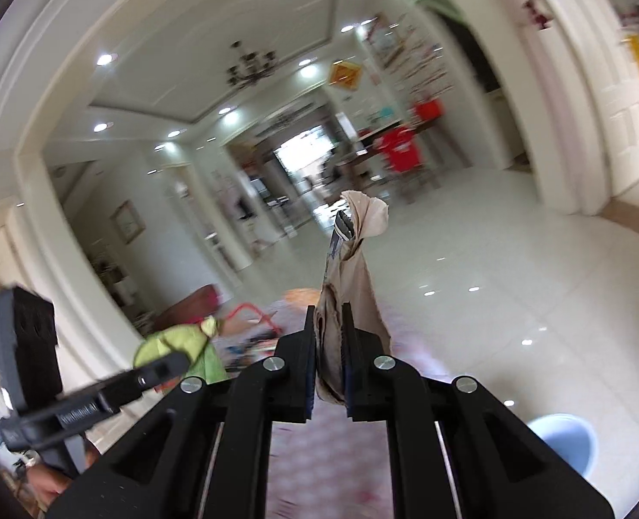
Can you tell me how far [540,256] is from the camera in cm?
102.2

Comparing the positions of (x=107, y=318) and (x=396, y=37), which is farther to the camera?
(x=396, y=37)

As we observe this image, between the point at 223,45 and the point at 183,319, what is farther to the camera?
the point at 183,319

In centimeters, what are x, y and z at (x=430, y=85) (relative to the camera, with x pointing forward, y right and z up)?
(234.9, 125.1, 195.8)

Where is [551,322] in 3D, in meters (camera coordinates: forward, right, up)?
(0.729, 0.909, -0.270)

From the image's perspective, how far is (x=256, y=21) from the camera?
6.201 feet

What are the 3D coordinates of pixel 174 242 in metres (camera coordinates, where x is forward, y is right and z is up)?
(3.031, -1.841, 0.197)

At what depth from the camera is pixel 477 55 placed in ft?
5.203

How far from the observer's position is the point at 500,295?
1.039 meters

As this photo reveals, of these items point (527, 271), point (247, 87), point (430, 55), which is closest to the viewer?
point (527, 271)

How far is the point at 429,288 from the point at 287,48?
144.62 inches

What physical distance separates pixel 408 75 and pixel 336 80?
5.190ft

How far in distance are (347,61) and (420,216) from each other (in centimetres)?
328.6

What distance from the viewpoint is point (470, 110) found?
1.995 meters

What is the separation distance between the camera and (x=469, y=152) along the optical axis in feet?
8.147

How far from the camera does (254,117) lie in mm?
3957

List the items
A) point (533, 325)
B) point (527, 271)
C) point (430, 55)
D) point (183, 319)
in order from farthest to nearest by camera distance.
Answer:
point (183, 319)
point (430, 55)
point (527, 271)
point (533, 325)

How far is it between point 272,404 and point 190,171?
443.3cm

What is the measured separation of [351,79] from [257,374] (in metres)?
4.821

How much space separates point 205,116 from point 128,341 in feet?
11.599

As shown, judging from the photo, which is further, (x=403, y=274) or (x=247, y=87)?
(x=247, y=87)

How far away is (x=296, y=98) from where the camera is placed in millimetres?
3882

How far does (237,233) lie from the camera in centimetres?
448.0
